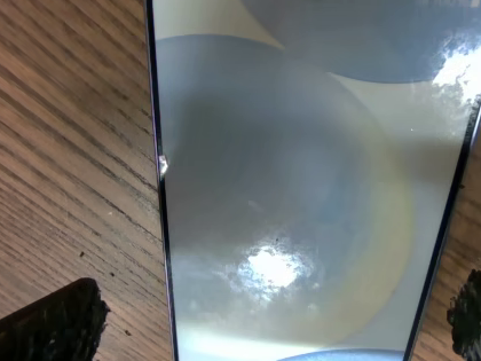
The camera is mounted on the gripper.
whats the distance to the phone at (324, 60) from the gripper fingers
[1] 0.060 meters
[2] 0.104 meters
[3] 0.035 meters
1
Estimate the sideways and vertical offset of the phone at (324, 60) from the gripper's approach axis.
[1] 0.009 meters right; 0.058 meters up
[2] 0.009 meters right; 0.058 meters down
1
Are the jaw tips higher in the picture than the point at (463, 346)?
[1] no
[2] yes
2
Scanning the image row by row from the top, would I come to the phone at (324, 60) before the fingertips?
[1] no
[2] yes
2
